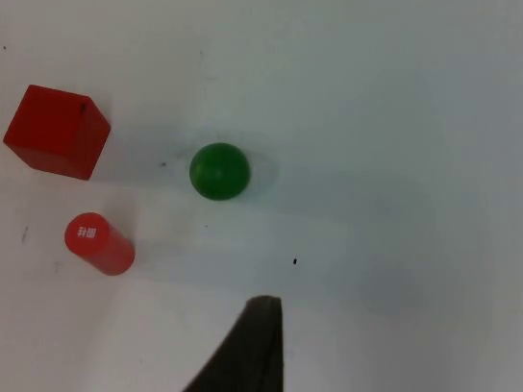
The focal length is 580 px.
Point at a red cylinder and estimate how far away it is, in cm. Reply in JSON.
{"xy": [90, 237], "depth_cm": 37.7}
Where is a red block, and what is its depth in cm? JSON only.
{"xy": [59, 130], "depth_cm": 42.1}
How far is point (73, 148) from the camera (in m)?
0.42
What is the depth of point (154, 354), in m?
0.41
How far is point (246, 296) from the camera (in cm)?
42.1
